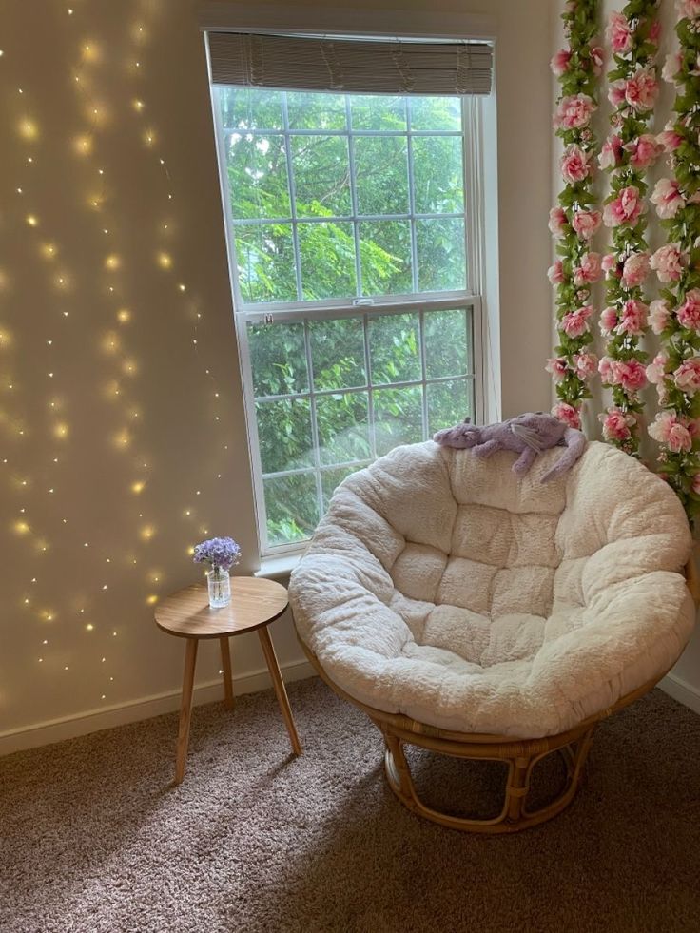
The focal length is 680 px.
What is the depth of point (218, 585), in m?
2.09
